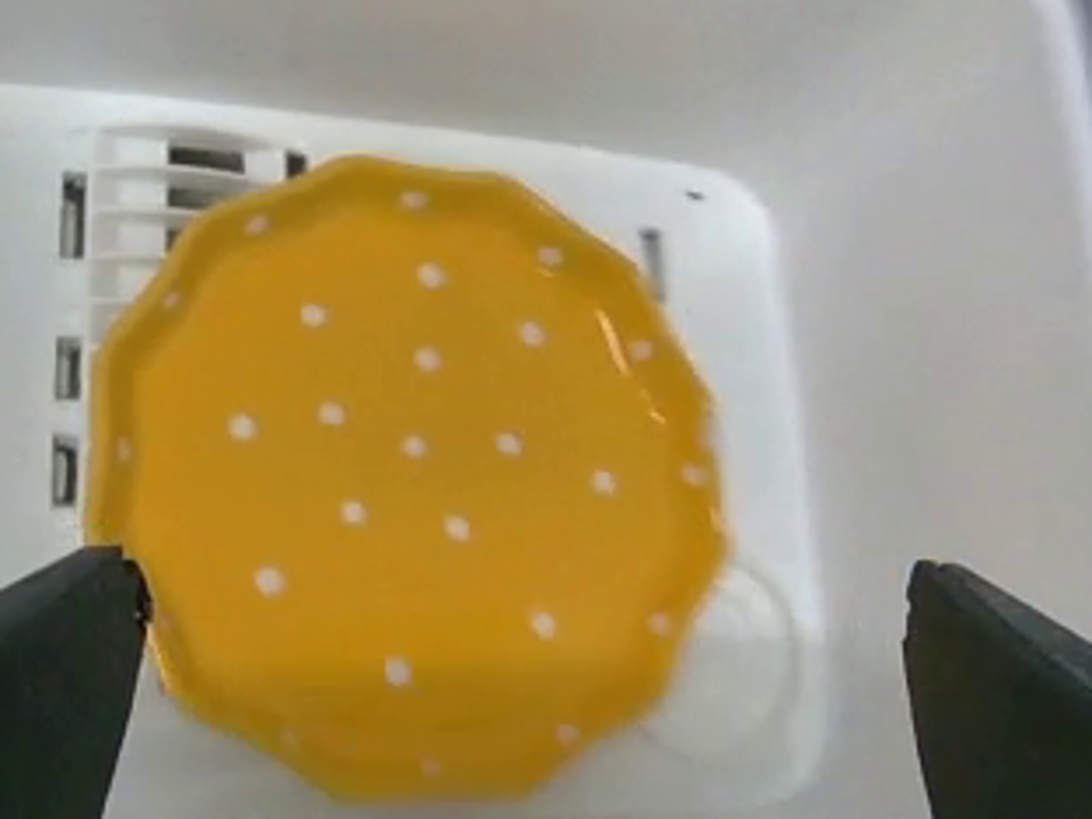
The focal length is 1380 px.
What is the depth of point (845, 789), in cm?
45.3
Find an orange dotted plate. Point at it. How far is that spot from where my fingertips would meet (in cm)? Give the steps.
Where the fingertips would meet: pixel (521, 588), depth ≈ 14.9 cm
Orange dotted plate: pixel (407, 484), depth ≈ 41.5 cm
Ahead = object depth − fingertip depth = 41.5 − 14.9 = 26.6 cm
Right of the fingertips ≈ -4.5 cm
Down from the fingertips ≈ 0.0 cm
Distance = √(ahead² + right² + down²) = √(26.6² + (-4.5)² + 0.0²) = 27.0 cm
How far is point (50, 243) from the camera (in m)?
0.416
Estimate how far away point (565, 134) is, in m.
0.489
